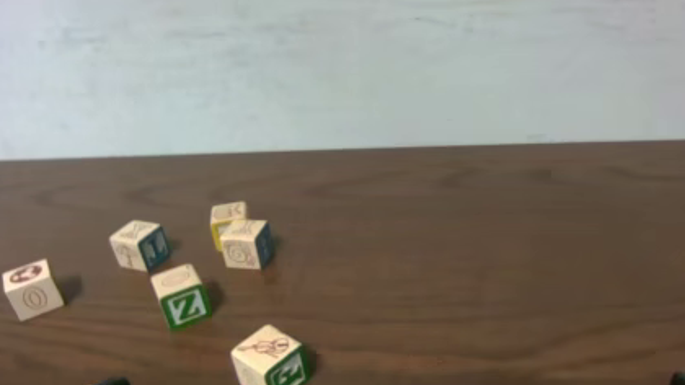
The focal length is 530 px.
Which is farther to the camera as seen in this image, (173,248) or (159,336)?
(173,248)

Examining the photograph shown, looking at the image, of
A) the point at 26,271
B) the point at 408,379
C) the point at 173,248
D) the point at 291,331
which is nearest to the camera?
the point at 408,379

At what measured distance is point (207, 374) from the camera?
0.34 m

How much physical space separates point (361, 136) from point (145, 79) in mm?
250

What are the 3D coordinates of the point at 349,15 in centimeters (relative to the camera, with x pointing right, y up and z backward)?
(0.9, 17.6, -54.4)

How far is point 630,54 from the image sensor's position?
509 millimetres

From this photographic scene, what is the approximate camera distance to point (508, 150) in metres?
0.58

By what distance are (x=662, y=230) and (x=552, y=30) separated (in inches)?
8.77

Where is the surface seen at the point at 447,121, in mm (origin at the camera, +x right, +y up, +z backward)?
(115, 76, -573)

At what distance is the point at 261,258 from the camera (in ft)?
1.41

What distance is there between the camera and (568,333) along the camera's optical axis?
1.068 ft

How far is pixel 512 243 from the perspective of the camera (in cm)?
42.2

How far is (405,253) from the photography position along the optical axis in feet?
1.40

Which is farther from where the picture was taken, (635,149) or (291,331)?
(635,149)

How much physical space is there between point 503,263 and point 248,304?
196 millimetres

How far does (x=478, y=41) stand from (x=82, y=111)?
46.4cm

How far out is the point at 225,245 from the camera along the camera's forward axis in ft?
1.39

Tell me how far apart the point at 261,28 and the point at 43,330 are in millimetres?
347

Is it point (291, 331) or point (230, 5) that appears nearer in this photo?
point (291, 331)

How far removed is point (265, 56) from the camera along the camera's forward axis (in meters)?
0.58

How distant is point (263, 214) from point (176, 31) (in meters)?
0.23

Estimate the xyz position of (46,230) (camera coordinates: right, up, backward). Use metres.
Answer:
(-0.282, -0.038, -0.530)

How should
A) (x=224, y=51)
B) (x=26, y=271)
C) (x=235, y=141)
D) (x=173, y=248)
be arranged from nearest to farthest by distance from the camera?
(x=26, y=271) < (x=173, y=248) < (x=224, y=51) < (x=235, y=141)
